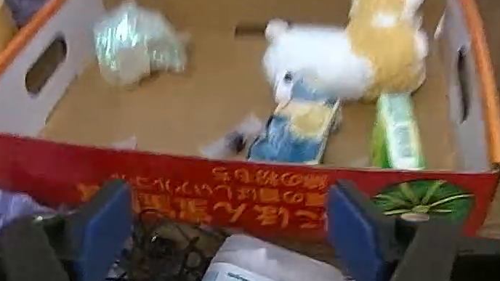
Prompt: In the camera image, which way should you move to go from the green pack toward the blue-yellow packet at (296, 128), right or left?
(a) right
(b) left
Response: b

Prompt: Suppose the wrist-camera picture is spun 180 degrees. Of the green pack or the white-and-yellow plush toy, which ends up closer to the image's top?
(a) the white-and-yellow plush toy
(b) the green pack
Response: b

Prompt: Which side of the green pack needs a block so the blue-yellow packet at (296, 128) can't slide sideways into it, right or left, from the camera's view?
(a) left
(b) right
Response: a

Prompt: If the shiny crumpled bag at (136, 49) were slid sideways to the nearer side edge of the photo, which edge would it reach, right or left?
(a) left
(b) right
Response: a

